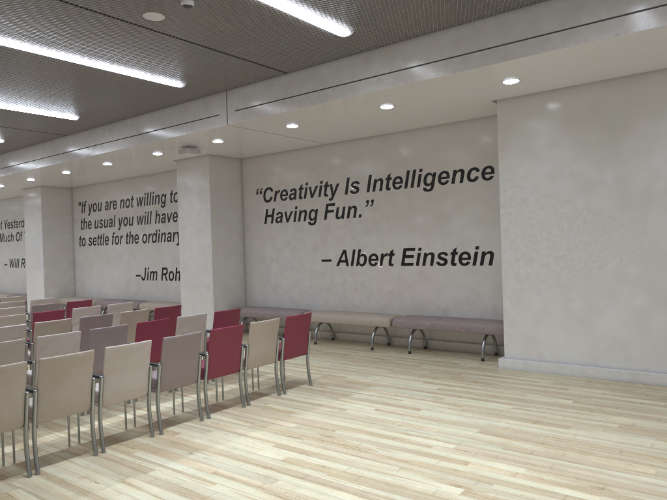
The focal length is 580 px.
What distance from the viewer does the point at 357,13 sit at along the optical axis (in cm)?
581

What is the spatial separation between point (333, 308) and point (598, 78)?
570 centimetres

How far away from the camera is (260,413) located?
587 cm

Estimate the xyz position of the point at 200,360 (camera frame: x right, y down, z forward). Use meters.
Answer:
(-1.30, 1.07, 5.64)

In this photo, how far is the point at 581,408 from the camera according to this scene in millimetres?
5667

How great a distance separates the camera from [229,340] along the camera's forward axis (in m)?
5.89

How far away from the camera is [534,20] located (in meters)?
5.71

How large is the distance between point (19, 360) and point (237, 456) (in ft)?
7.97

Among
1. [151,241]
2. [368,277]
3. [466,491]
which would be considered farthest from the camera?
[151,241]

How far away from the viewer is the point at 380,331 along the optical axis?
9.79m

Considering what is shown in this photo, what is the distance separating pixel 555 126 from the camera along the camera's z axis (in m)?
7.10

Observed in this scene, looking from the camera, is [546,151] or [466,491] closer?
[466,491]

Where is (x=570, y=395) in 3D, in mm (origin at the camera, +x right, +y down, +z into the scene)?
(2521, 1544, 6150)

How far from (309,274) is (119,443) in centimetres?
594

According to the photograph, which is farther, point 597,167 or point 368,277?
point 368,277

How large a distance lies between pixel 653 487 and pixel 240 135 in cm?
736

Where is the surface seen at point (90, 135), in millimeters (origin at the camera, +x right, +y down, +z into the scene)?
(-4523, -2141, 10769)

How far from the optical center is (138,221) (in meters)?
14.0

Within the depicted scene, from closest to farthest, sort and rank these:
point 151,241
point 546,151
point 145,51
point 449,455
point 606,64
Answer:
point 449,455, point 606,64, point 145,51, point 546,151, point 151,241

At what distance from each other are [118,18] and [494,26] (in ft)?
12.5

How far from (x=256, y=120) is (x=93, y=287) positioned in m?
9.28

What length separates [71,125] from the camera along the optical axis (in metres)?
10.4

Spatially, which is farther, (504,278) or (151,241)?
(151,241)
